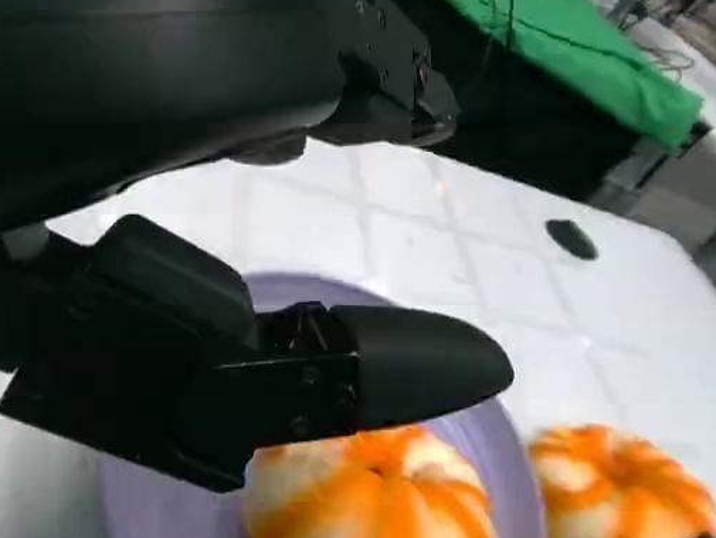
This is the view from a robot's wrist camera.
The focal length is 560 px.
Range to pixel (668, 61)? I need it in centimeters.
Somewhere near 104.5 cm.
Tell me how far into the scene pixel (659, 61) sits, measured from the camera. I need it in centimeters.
It's 101.4 cm away.
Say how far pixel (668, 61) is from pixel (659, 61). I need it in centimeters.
approx 4.7 cm
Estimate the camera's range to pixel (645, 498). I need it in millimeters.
Somewhere near 260 mm.
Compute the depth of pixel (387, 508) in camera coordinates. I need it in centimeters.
Pixel (387, 508) sits about 19.7 cm away.
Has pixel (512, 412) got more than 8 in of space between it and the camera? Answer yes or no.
Yes.
